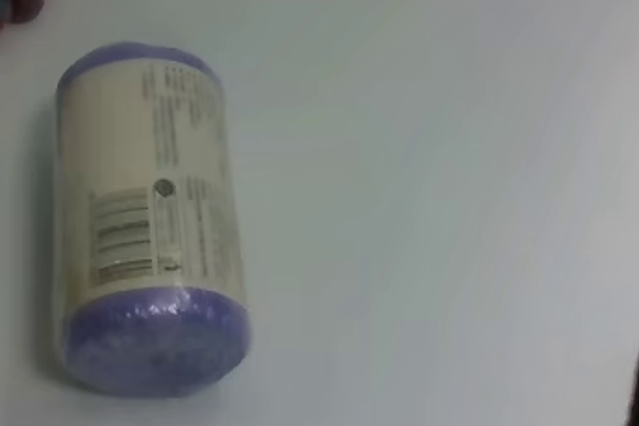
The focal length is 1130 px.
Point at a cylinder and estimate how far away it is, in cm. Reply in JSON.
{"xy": [152, 276], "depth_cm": 34.7}
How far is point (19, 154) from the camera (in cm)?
44.4
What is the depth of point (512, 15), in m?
0.49
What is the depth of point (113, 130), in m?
0.38
